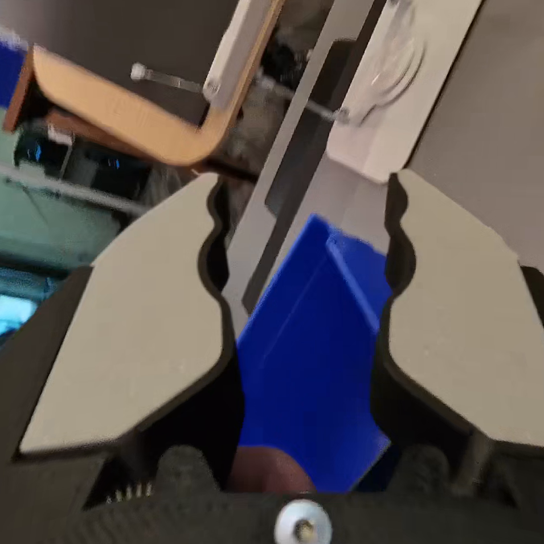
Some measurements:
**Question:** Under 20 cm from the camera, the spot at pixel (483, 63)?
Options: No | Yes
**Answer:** No

